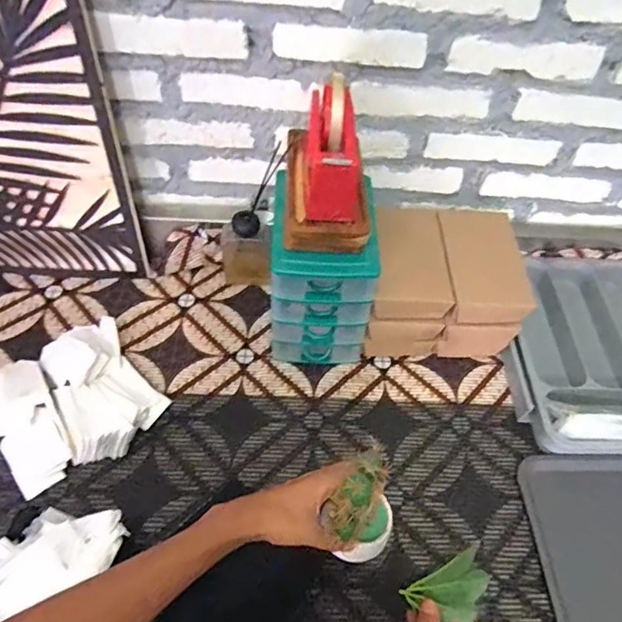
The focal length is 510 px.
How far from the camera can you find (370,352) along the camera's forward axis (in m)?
0.755

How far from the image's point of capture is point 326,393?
0.748m

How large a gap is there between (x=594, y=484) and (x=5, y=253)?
1005 millimetres

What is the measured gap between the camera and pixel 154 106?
71.3 centimetres

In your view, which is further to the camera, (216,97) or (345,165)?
(216,97)

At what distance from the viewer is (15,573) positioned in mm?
496

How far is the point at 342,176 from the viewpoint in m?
0.583

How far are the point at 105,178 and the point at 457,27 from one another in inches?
20.09

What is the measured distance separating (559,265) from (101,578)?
812 mm

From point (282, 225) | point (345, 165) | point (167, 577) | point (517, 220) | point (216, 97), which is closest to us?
point (167, 577)

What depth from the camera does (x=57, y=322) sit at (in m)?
0.809

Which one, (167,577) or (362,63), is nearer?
(167,577)

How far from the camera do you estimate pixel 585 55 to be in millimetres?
646

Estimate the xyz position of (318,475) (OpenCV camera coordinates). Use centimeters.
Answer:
(0.8, 17.4, 52.7)

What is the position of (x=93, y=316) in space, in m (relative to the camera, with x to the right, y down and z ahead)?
(-0.345, 0.009, 0.814)

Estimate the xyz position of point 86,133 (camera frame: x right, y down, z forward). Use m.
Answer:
(-0.294, -0.233, 0.685)

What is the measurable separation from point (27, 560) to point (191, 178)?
1.832 ft

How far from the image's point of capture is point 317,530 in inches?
19.38

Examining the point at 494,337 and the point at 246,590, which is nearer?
the point at 246,590

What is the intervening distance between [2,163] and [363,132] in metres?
0.503

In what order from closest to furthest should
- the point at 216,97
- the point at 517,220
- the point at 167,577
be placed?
the point at 167,577, the point at 216,97, the point at 517,220

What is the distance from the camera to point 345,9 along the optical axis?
61.4 cm

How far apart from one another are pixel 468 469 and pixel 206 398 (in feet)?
1.256
